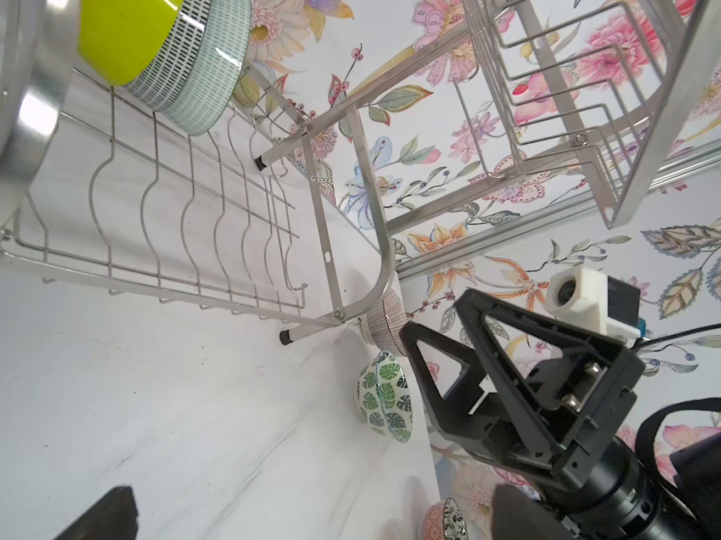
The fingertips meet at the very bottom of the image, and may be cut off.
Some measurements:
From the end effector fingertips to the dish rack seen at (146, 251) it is 271mm.
